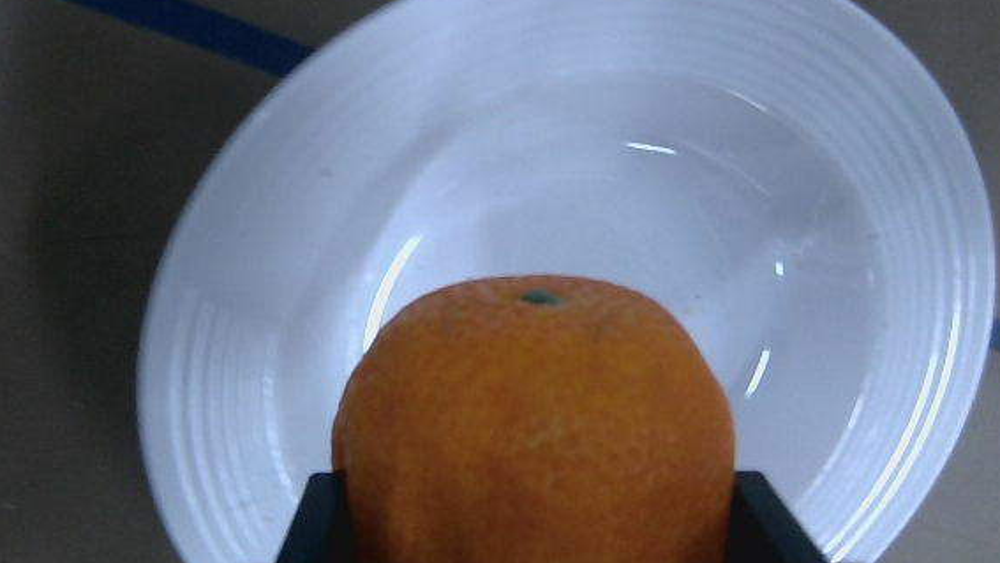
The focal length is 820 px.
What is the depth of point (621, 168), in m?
0.217
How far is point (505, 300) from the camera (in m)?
0.147
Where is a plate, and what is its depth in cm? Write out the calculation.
Position in the image: (676, 120)
Edge pixels: (161, 263), (992, 246)
Span in pixels = √((992 − 161)² + (263 − 246)²) = 831 px
Physical span ≈ 21.2 cm
Depth = focal length × physical span / span in pixels = 820 × 21.2 / 831 = 20.9 cm
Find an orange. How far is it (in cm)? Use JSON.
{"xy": [535, 424], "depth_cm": 12.3}
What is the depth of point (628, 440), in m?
0.124
